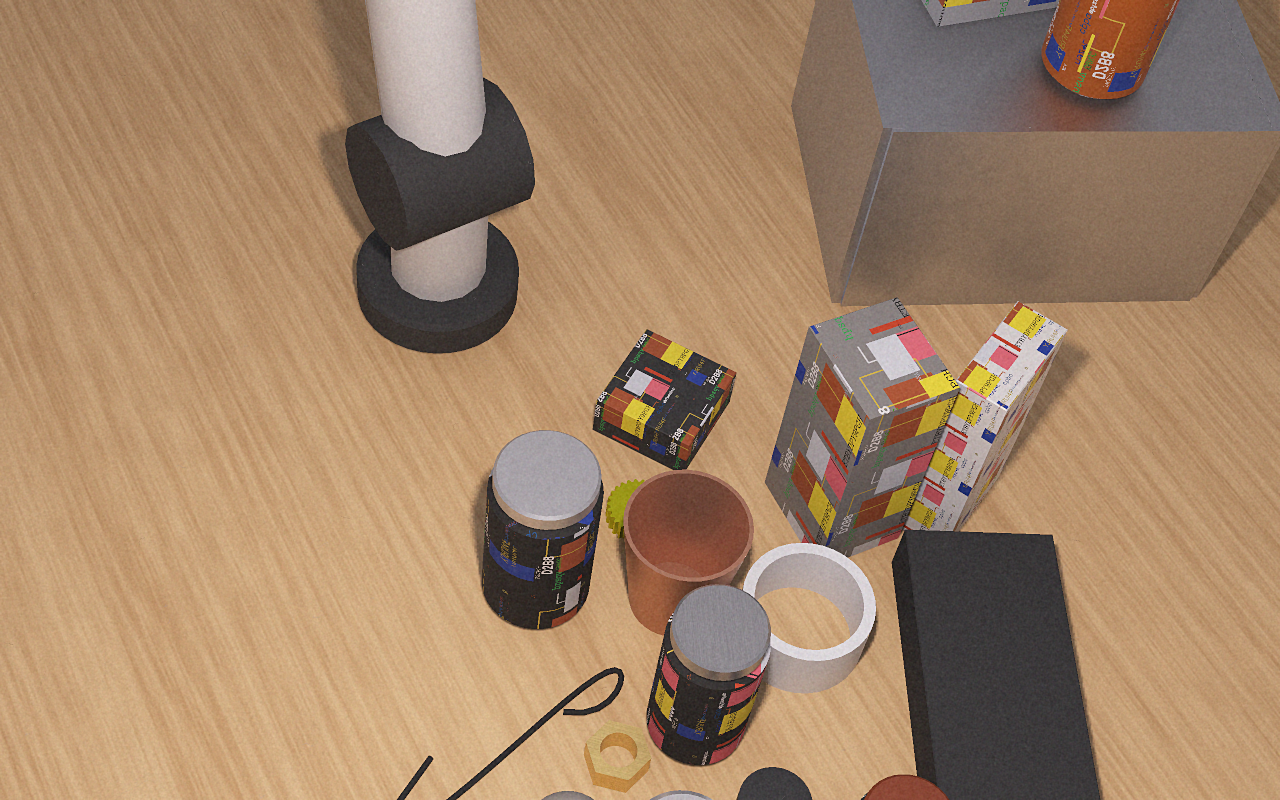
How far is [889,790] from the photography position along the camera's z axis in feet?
3.666

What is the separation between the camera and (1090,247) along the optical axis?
4.726 feet

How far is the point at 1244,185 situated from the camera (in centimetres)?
139.7

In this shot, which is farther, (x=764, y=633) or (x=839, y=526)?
(x=839, y=526)

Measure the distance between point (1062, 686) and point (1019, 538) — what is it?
0.117 meters

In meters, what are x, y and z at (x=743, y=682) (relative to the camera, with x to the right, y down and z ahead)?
(0.064, 0.175, 1.131)

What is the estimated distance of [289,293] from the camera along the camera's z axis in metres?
1.421

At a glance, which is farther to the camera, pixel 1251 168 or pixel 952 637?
pixel 1251 168

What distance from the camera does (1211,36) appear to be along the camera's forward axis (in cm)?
140.5

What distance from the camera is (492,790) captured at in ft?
3.929

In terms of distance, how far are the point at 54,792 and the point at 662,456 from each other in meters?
0.481

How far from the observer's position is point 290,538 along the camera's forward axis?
4.243 feet

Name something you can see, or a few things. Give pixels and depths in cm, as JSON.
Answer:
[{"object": "box", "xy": [664, 401], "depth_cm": 134.7}]

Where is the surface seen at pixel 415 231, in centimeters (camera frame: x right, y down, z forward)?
(-15.7, -11.8, 127.9)

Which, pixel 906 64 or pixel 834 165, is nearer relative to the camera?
pixel 906 64

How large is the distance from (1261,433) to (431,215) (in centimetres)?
67.3

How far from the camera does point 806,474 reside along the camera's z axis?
128.7 centimetres

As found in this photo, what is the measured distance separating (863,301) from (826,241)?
0.059 meters
